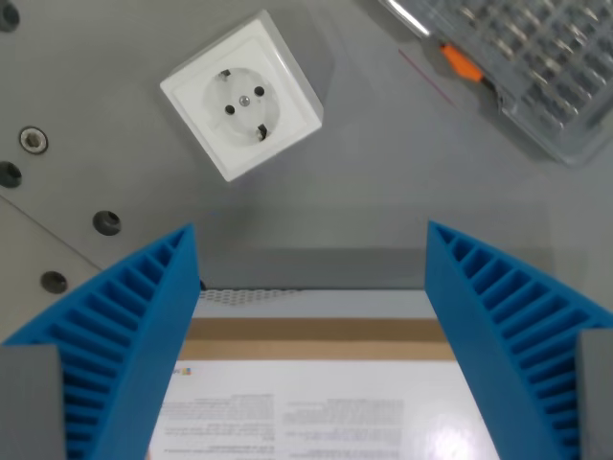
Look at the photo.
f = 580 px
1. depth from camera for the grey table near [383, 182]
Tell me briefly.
14.3 inches, roughly.
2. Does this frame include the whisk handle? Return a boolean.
False
